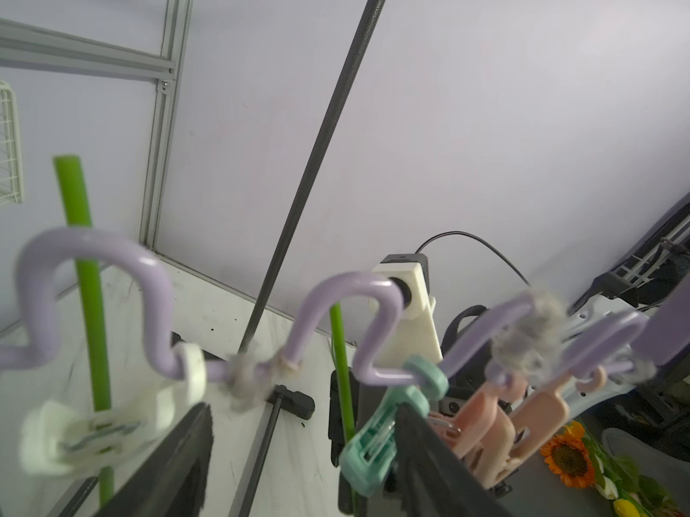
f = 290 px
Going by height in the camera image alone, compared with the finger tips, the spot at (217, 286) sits higher.
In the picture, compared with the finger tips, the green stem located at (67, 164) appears higher.
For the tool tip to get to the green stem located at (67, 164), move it 6.4 centimeters to the left, 7.3 centimeters up and 1.8 centimeters forward.
